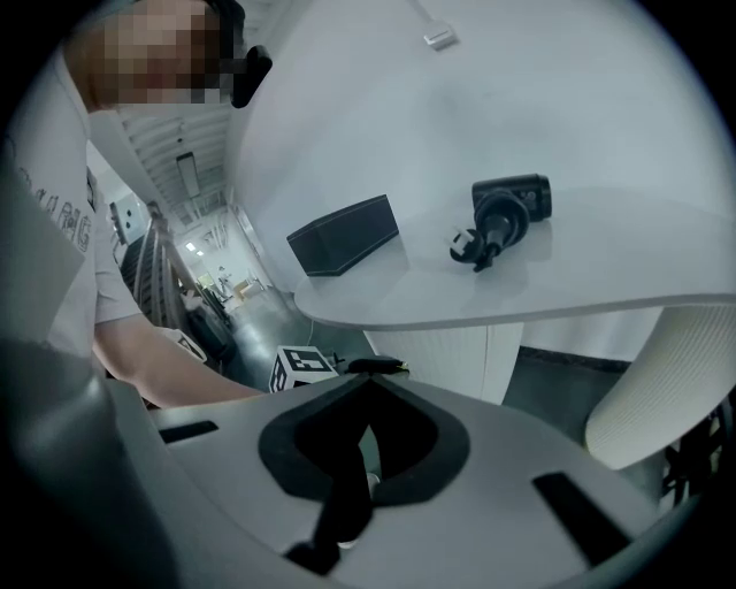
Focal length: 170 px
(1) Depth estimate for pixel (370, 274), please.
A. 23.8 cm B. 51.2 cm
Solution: A. 23.8 cm
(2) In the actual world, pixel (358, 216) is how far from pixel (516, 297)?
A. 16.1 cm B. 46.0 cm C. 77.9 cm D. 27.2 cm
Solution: D. 27.2 cm
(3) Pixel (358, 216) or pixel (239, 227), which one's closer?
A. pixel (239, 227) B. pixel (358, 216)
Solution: B. pixel (358, 216)
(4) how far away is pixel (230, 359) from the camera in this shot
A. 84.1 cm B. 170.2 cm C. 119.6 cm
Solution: B. 170.2 cm
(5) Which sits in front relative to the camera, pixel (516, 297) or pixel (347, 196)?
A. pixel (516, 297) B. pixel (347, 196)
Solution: A. pixel (516, 297)
